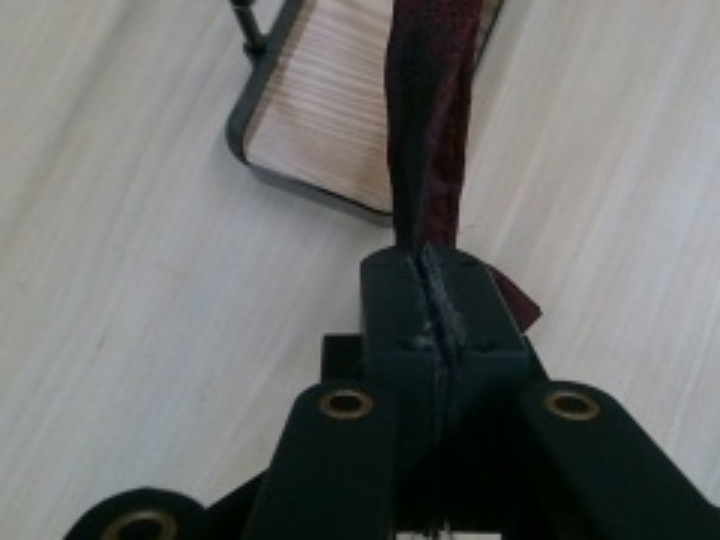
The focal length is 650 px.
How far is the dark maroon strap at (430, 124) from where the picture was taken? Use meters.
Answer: 0.13m
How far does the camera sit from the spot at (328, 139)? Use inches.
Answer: 12in
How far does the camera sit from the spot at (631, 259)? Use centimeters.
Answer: 31cm
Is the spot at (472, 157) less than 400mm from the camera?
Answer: yep
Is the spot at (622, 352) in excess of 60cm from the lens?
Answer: nope
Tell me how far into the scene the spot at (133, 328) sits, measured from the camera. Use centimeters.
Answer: 32cm
